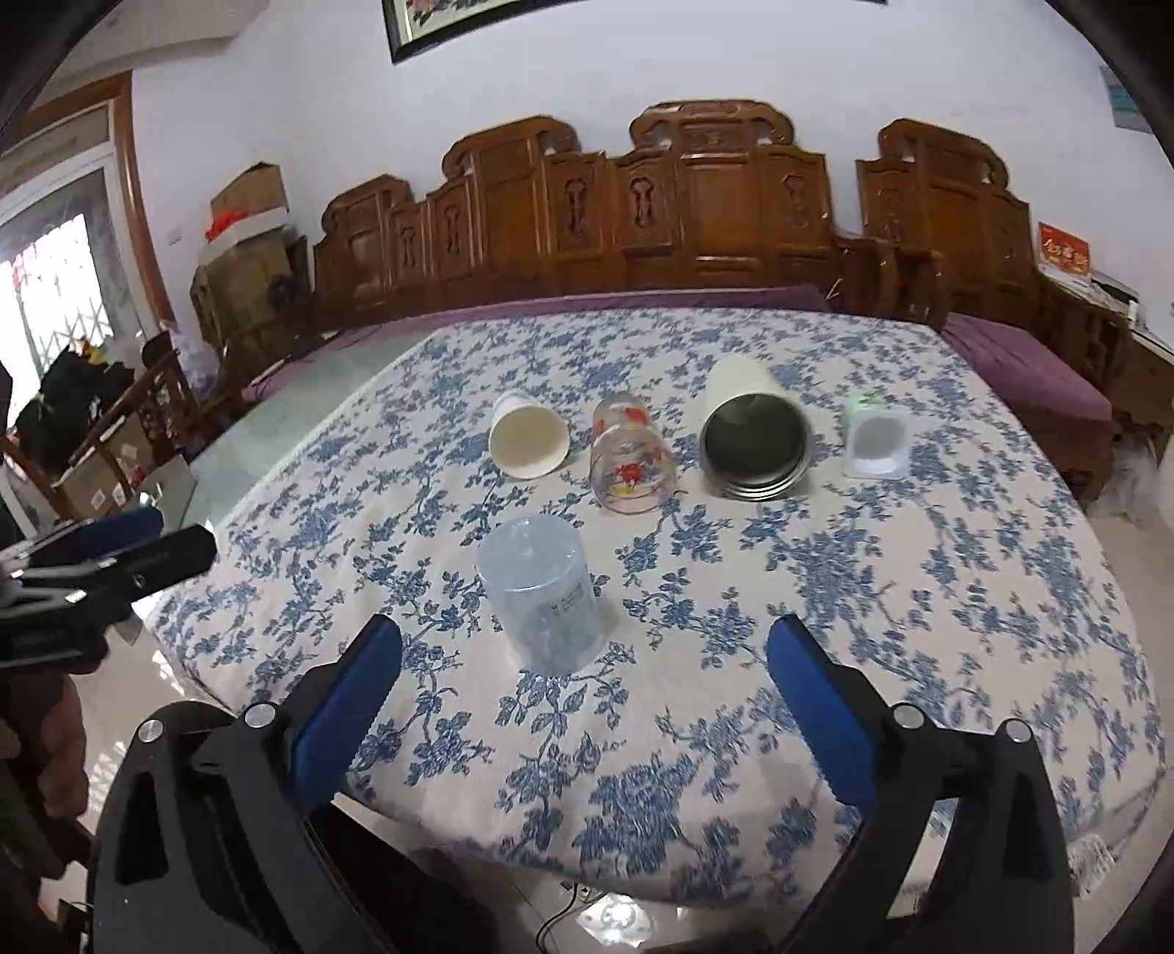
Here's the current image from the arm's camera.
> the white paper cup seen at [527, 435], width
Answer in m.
0.08 m.
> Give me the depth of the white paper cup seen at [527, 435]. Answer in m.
0.40 m.
